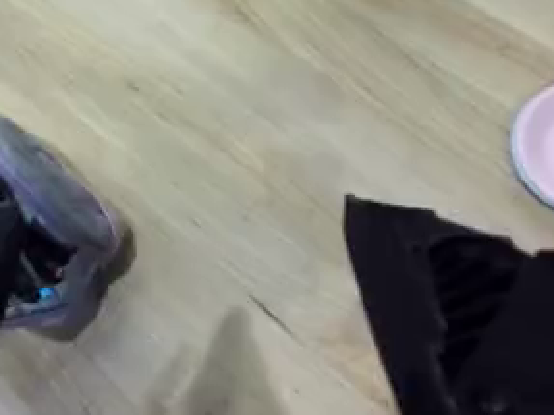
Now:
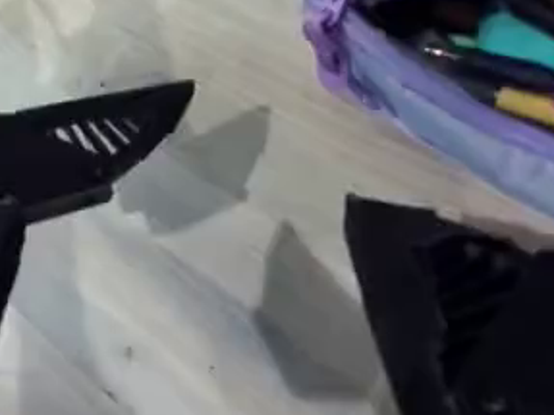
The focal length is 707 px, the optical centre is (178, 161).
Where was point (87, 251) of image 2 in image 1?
out of view
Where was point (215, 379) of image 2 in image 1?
out of view
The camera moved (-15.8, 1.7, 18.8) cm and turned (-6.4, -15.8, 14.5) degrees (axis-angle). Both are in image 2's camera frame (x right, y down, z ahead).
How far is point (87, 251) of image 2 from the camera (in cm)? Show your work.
Same point in image 1: out of view, so can't triangulate
Depth by eye ≈ 42.9 cm
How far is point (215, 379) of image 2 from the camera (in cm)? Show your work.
Same point in image 1: out of view, so can't triangulate
Depth by eye ≈ 37.4 cm
